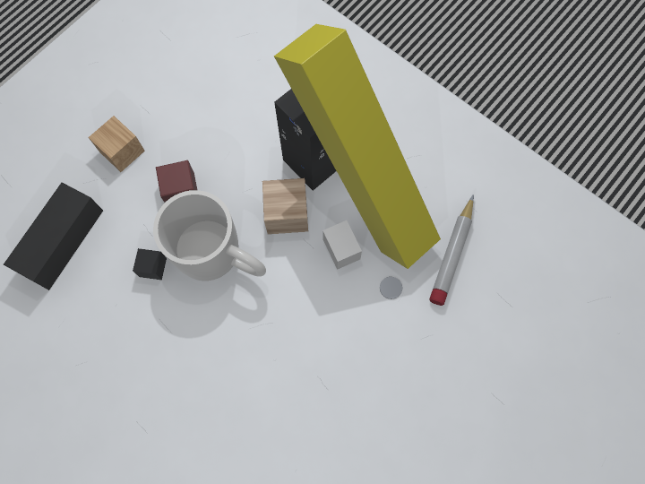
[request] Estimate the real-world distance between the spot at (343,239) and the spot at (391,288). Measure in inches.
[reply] 3 in
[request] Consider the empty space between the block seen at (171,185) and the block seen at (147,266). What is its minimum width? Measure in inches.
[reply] 2 in
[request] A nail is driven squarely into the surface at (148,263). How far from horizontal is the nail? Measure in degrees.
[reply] 90°
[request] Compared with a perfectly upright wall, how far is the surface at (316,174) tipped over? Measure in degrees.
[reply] 0°
